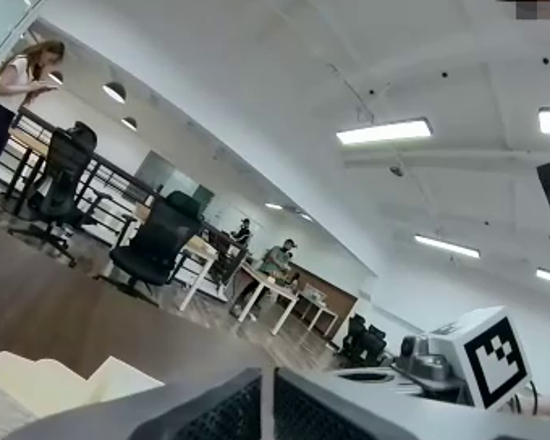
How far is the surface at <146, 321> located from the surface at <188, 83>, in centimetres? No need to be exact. 366 cm or so.
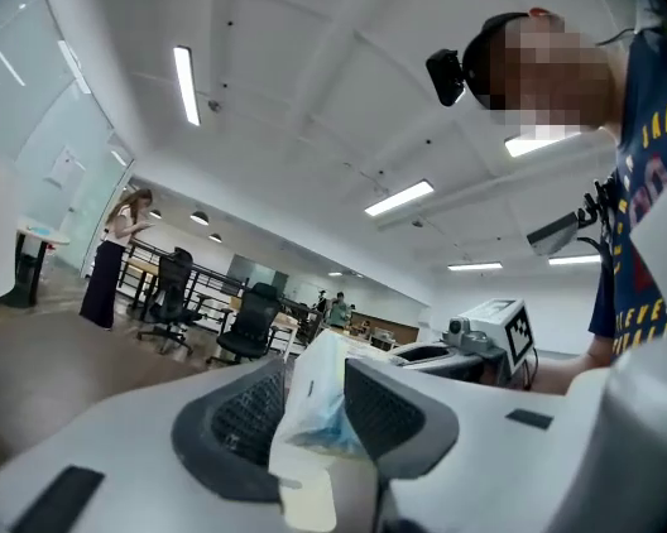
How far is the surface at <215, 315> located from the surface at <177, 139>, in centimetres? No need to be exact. 363 cm or so.
